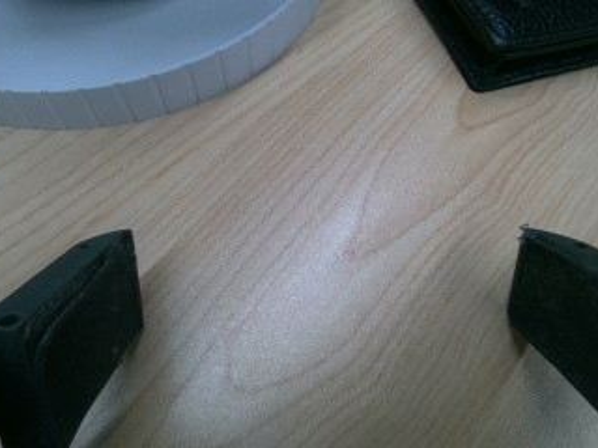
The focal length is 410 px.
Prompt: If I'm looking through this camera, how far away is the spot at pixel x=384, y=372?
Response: It's about 92 mm away.

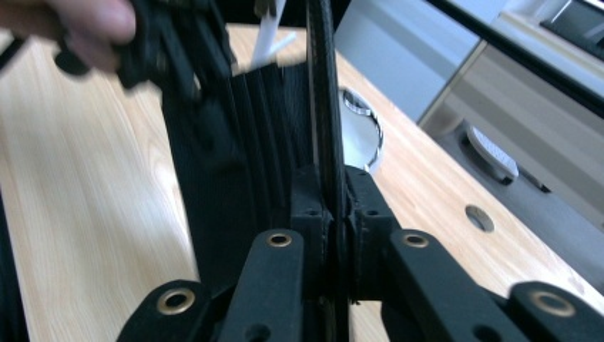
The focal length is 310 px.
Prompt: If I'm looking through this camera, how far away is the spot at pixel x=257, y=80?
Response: It's about 171 mm away.

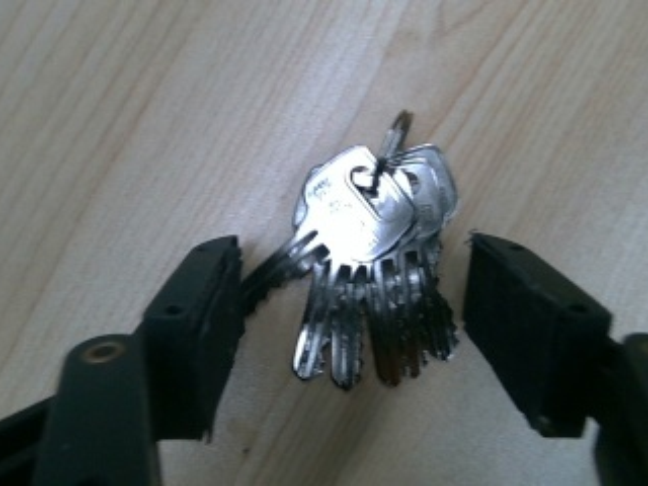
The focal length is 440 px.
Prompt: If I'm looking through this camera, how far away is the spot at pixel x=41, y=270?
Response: It's about 110 mm away.

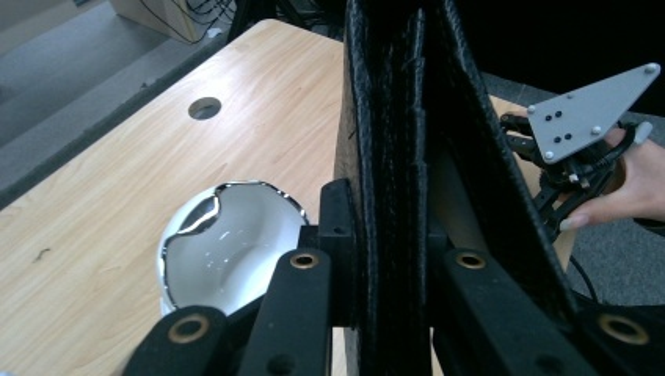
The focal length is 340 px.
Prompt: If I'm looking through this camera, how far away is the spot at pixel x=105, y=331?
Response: It's about 335 mm away.

